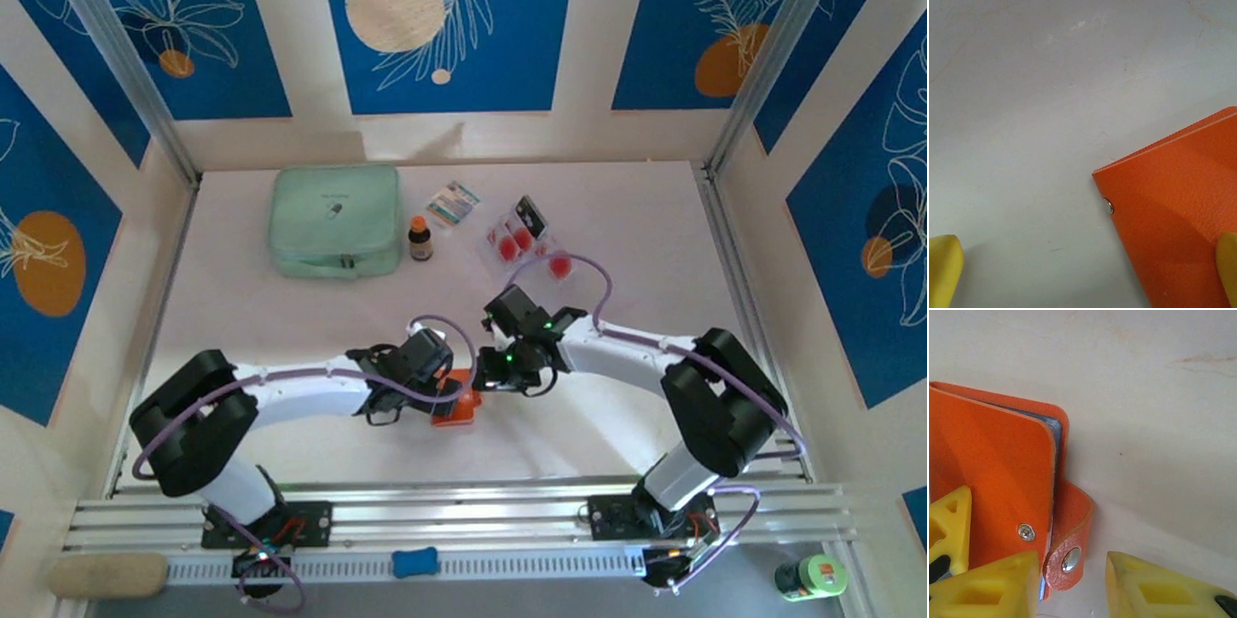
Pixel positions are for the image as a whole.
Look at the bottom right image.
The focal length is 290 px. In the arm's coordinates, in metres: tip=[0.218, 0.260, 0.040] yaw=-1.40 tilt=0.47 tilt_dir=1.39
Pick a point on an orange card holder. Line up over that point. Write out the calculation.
Orange card holder: pixel (990, 470)
Going straight down, the gripper lands at: (1091, 538)
Gap right in the picture ≈ -0.042 m
Gap up in the picture ≈ 0.022 m
Picture right, in the arm's axes = (cos(yaw), sin(yaw)) = (cos(-1.40), sin(-1.40)) = (0.170, -0.985)
Picture up, in the arm's axes = (-sin(yaw), cos(yaw)) = (0.985, 0.170)
Move = gap right × picture right + gap up × picture up = -0.042 × (0.170, -0.985) + 0.022 × (0.985, 0.170) = (0.015, 0.045) m
Goal = tip + move = (0.218, 0.260) + (0.015, 0.045) = (0.233, 0.305) m
Distance to move = √(0.015² + 0.045²) = 0.047 m
Lined up to begin with (within 0.02 m)? 0.047 ≥ 0.02, so no
